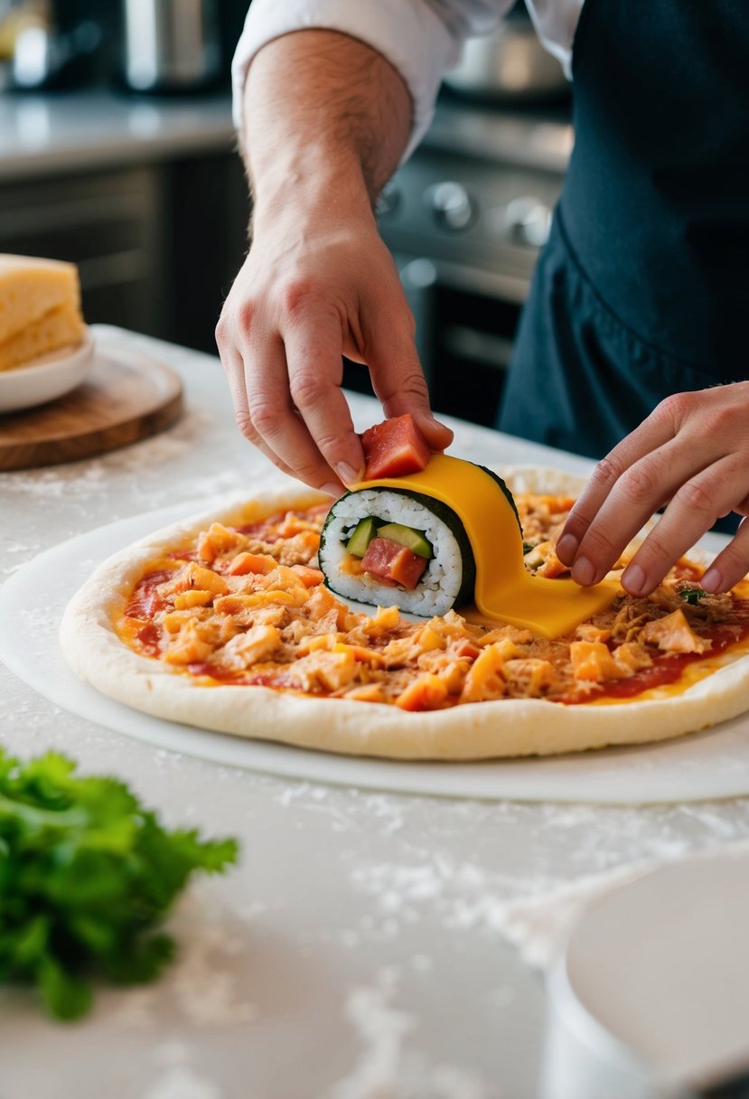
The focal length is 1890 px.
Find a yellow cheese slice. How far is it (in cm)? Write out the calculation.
Position in the image: (500, 553)
Endpoints: (424, 469), (571, 627)
Size in pixels = sqrt((571 - 424)^2 + (627 - 469)^2) = 216 px
Actual size ≈ 9.6 cm
Depth = focal length * actual size / size in pixels = 1890 * 9.6 / 216 = 84.0 cm
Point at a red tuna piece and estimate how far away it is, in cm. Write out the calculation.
Position in the image: (394, 448)
Endpoints: (366, 461), (423, 436)
Size in pixels = sqrt((423 - 366)^2 + (461 - 436)^2) = 62 px
Actual size ≈ 2.7 cm
Depth = focal length * actual size / size in pixels = 1890 * 2.7 / 62 = 82.3 cm
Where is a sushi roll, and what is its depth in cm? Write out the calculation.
Position in the image: (397, 552)
Endpoints: (323, 528), (474, 578)
Size in pixels = sqrt((474 - 323)^2 + (578 - 528)^2) = 159 px
Actual size ≈ 7.2 cm
Depth = focal length * actual size / size in pixels = 1890 * 7.2 / 159 = 85.6 cm
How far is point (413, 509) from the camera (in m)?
0.840
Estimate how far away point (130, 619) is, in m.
0.835
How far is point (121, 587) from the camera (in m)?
0.856
